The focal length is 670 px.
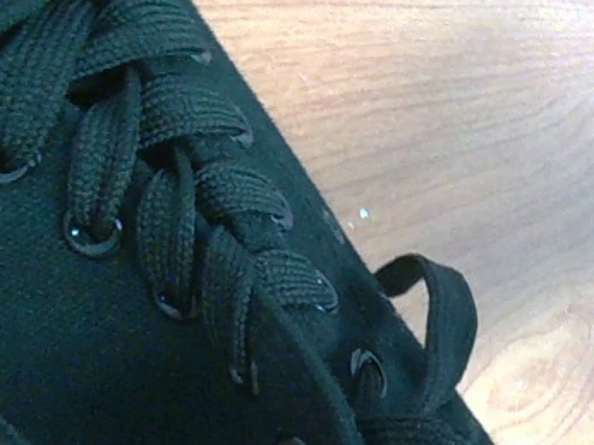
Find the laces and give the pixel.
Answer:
[160, 165]

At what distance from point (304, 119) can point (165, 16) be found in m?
0.08

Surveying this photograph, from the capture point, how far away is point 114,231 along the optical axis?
0.361 ft

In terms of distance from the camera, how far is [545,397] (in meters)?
0.24

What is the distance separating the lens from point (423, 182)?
0.23 m

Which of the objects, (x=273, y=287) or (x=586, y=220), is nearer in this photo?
(x=273, y=287)

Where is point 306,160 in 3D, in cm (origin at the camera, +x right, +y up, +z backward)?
(0.3, 1.8, -19.9)

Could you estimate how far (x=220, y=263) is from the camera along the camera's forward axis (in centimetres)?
10.9

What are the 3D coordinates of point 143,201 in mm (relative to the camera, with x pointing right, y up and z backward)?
(-25, 3, -111)

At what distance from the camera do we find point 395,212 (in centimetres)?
21.7

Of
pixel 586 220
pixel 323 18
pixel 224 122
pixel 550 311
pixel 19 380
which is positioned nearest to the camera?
pixel 19 380

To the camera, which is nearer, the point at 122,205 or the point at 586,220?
the point at 122,205

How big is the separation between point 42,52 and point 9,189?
22mm

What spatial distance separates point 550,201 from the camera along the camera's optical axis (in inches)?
11.02

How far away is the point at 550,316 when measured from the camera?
0.836 ft

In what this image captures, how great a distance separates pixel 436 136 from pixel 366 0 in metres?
0.05

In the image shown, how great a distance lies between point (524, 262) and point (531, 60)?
0.10 meters

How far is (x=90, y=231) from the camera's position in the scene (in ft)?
0.36
